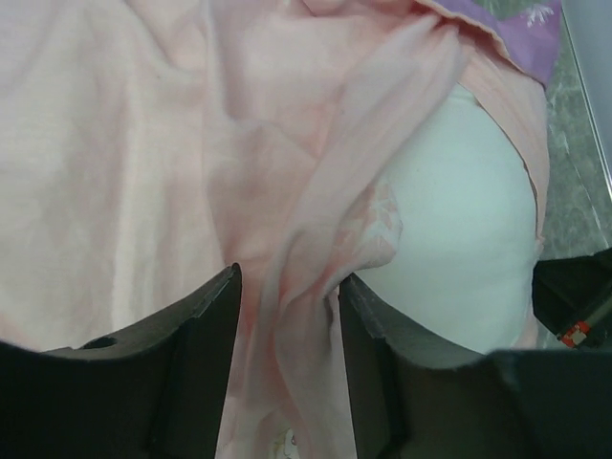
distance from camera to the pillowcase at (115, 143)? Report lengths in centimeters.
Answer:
16.3 cm
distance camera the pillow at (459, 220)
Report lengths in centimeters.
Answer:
21.7 cm
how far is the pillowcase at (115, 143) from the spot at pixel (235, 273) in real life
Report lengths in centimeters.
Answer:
8.2 cm
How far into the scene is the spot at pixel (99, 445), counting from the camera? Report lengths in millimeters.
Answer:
56 mm
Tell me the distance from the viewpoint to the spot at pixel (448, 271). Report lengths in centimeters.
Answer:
21.3 cm
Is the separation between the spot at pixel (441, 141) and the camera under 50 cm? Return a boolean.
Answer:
True
